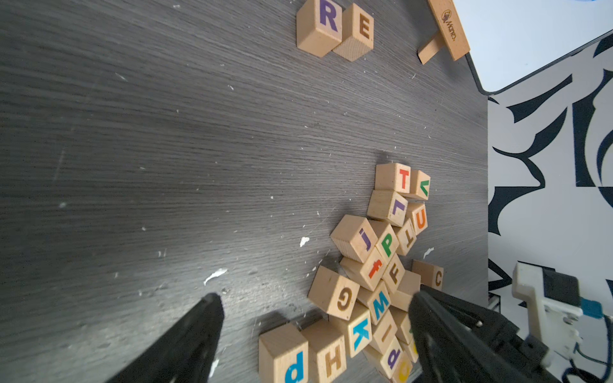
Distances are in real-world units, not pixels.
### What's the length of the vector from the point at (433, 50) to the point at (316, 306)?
It's about 0.363 metres.

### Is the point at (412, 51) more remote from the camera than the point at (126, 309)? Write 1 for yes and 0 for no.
1

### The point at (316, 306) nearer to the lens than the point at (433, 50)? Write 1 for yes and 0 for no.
1

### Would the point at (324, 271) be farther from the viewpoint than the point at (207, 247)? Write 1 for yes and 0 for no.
1

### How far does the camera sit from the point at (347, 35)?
Maybe 0.201 metres.

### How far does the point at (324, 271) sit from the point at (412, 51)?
Close to 0.313 metres.

